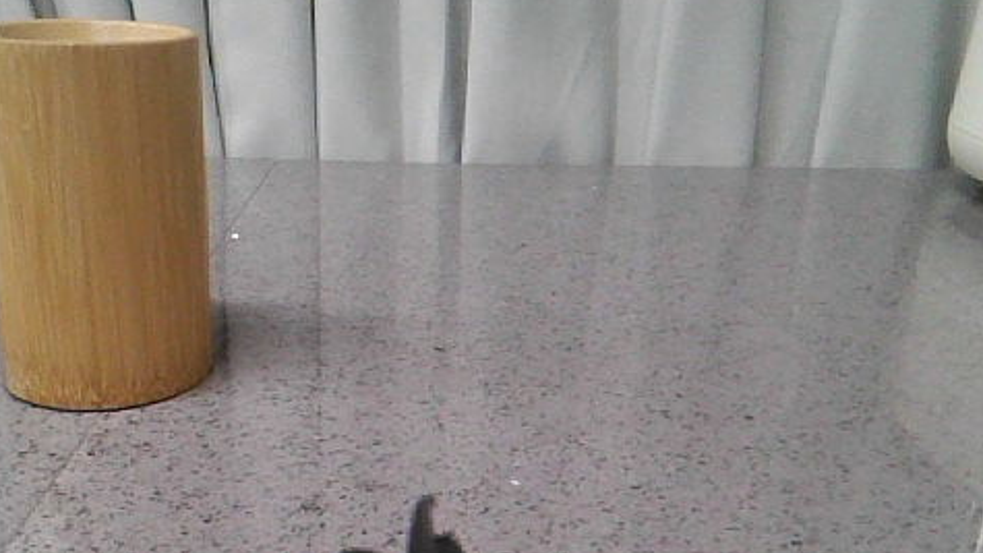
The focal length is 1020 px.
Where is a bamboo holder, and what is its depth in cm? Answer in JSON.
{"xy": [87, 139], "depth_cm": 33.5}
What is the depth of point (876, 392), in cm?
39.4
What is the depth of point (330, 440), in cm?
35.5
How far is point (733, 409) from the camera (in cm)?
38.0
